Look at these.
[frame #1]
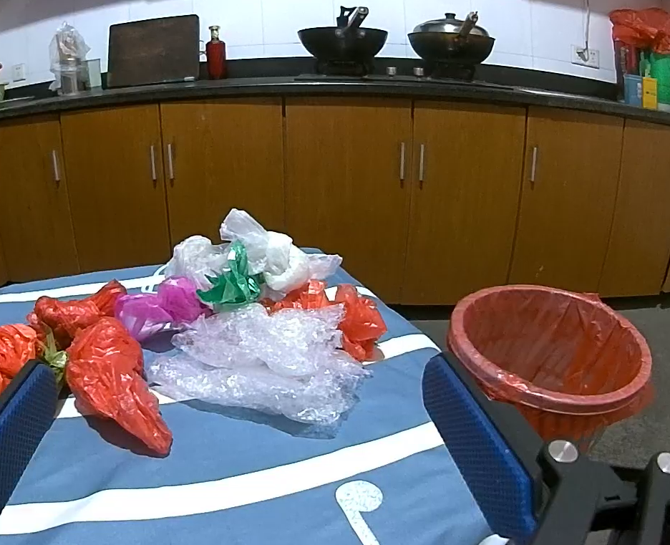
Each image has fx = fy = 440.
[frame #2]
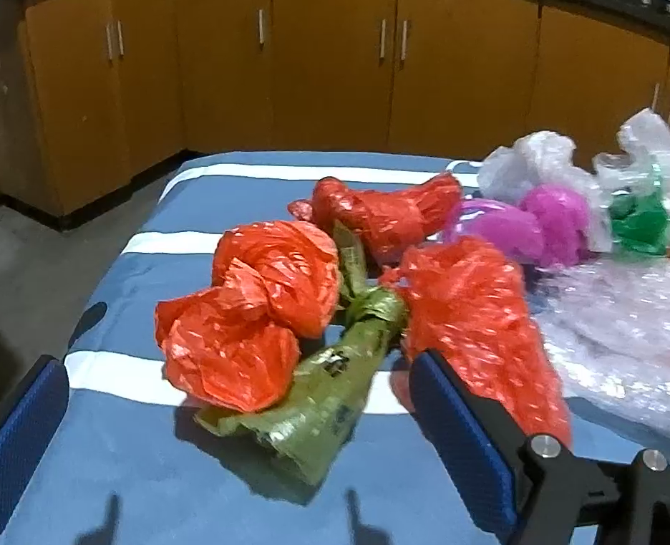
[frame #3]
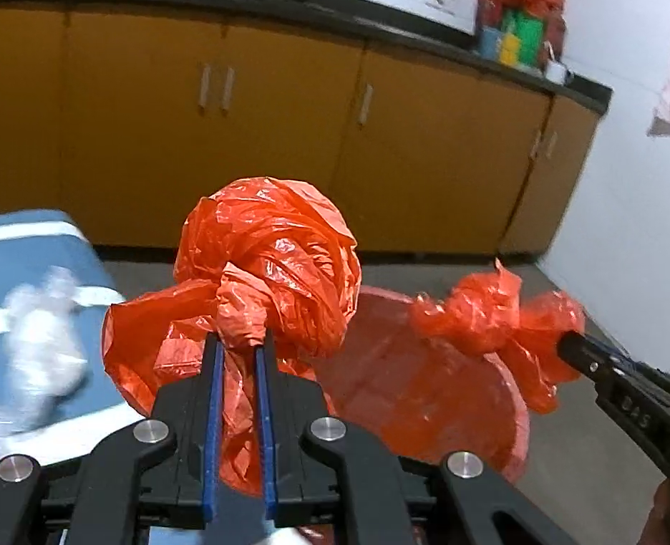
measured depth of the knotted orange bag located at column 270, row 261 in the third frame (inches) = 5.3
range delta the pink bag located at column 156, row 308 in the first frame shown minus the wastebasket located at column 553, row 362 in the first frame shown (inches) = -8.0
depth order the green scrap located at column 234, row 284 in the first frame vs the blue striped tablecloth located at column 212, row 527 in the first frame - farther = green scrap
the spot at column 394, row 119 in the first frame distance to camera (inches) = 48.5
